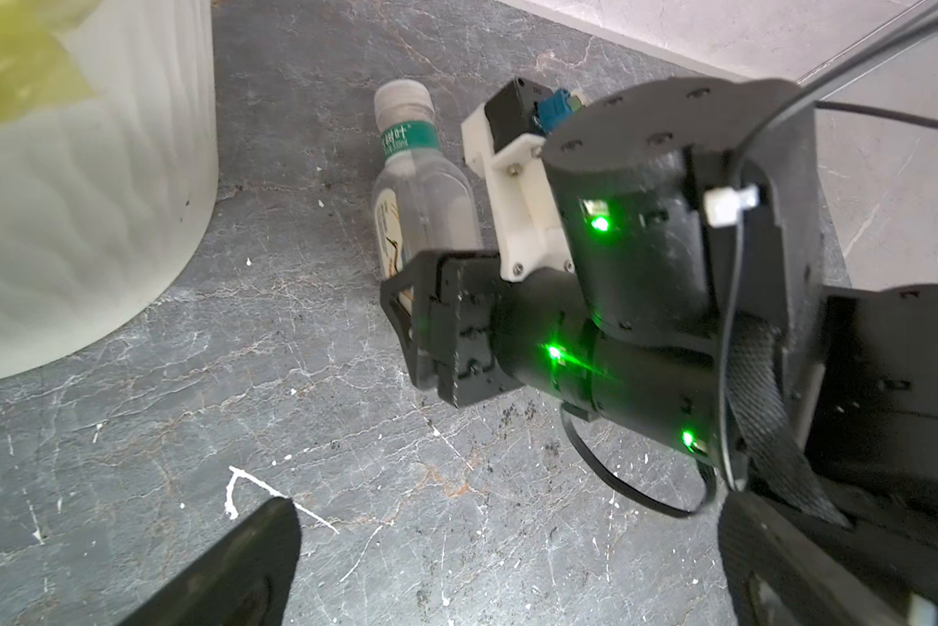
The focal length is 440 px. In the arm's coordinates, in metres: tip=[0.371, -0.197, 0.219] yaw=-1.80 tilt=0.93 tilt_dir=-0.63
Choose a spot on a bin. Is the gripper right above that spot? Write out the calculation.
Bin: at (92, 211)
Going straight down, the gripper lands at: (353, 482)
Offset right in the picture ≈ -0.108 m
Offset up in the picture ≈ 0.082 m
Picture right, in the arm's axes = (cos(yaw), sin(yaw)) = (cos(-1.80), sin(-1.80)) = (-0.227, -0.974)
Picture up, in the arm's axes = (-sin(yaw), cos(yaw)) = (0.974, -0.227)
Move = offset right × picture right + offset up × picture up = -0.108 × (-0.227, -0.974) + 0.082 × (0.974, -0.227) = (0.104, 0.087) m
Target = tip + move = (0.371, -0.197) + (0.104, 0.087) = (0.475, -0.110) m
Distance to move = √(0.104² + 0.087²) = 0.136 m
Lined up (within 0.02 m)? 0.136 ≥ 0.02, so no
